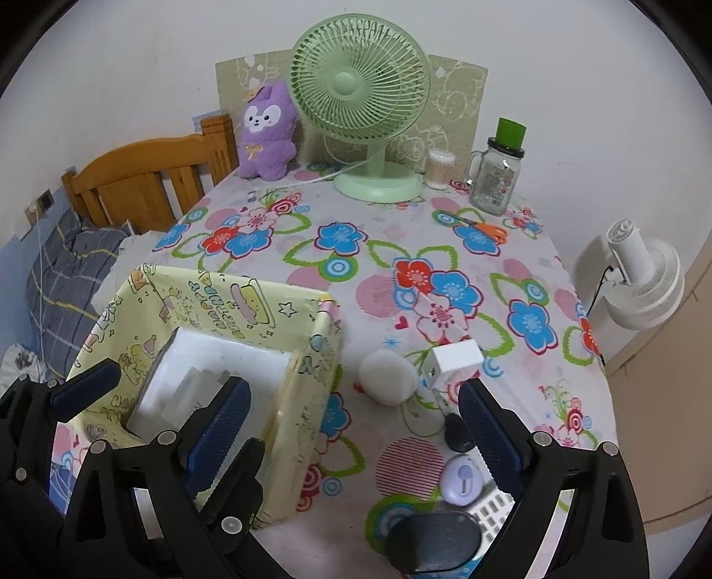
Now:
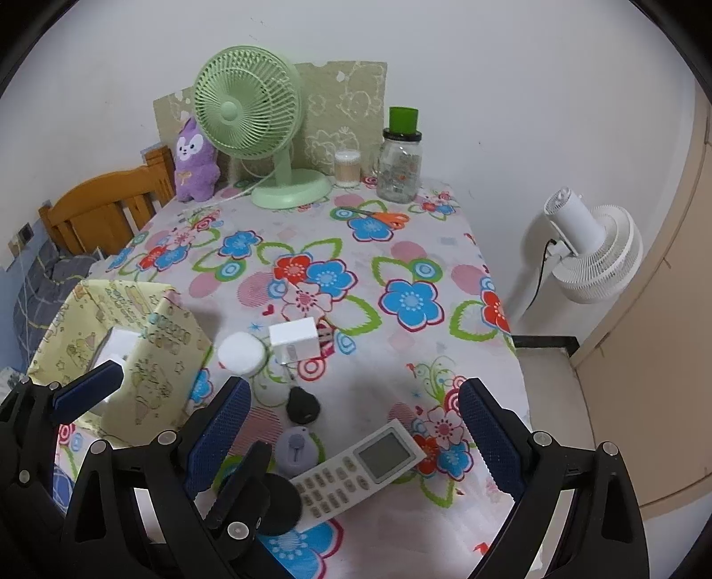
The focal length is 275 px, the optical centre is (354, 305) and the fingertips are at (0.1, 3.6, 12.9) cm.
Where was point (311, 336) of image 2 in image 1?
[478, 360]
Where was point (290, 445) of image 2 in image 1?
[459, 476]
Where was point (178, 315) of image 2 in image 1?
[332, 334]
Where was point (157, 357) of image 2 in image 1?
[316, 396]
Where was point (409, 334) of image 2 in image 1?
[536, 357]
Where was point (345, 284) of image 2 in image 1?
[473, 300]
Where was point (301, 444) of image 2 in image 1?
[469, 475]
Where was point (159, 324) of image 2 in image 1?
[323, 351]
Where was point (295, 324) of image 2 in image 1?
[460, 347]
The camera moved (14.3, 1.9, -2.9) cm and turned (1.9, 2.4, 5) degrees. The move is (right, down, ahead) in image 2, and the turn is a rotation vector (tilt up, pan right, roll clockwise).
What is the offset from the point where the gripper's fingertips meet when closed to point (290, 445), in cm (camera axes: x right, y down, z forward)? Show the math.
Same point in image 1: (459, 476)
Lens distortion: too large to triangulate
Estimated depth ≈ 20.6 cm
Right of the camera ≈ -5.3 cm
Down from the camera ≈ 11.8 cm
From the fingertips = (right, down, depth) − fingertips = (-5.3, 11.8, 20.6) − (0.1, 3.6, 12.9) = (-5.4, 8.2, 7.7) cm
Between the fingers? no
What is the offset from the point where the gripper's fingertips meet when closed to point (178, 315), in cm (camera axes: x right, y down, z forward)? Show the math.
Same point in image 1: (332, 334)
Lens distortion: too large to triangulate
Estimated depth ≈ 21.9 cm
Right of the camera ≈ -16.4 cm
Down from the camera ≈ 1.0 cm
From the fingertips = (right, down, depth) − fingertips = (-16.4, 1.0, 21.9) − (0.1, 3.6, 12.9) = (-16.5, -2.6, 9.0) cm
Between the fingers? no
